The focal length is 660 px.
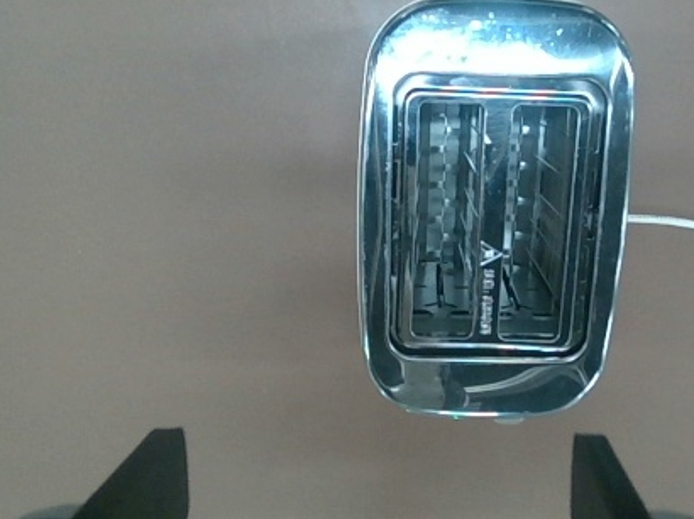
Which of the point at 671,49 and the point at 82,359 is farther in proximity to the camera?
the point at 82,359

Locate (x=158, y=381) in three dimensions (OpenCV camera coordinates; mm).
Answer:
(-168, 109, 625)

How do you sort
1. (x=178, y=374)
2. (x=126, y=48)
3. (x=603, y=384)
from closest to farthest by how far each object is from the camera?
(x=126, y=48) < (x=603, y=384) < (x=178, y=374)

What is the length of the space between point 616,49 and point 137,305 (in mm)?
453

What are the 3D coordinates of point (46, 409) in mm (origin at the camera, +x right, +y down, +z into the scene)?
(-271, 136, 644)

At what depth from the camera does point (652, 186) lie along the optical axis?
1.726ft

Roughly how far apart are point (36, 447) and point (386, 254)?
17.70 inches

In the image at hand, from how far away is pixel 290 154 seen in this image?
0.554 metres

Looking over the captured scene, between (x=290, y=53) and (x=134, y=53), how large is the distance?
0.127m

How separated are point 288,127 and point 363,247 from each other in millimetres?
202

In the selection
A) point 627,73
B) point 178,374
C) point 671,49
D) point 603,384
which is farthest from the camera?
point 178,374

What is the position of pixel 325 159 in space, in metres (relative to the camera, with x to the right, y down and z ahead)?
(-0.017, -0.084, 0.552)

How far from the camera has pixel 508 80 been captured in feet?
1.119

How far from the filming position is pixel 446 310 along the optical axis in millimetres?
400

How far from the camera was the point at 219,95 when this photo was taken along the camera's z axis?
1.793 ft

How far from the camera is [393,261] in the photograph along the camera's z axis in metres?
0.381

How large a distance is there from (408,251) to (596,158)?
120 mm

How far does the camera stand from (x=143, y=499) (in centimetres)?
13.8

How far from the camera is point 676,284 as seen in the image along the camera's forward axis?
547 mm

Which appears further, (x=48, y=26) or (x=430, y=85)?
(x=48, y=26)

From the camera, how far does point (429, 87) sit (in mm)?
349

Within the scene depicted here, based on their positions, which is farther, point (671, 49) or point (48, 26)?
point (48, 26)

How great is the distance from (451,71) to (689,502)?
0.504 metres
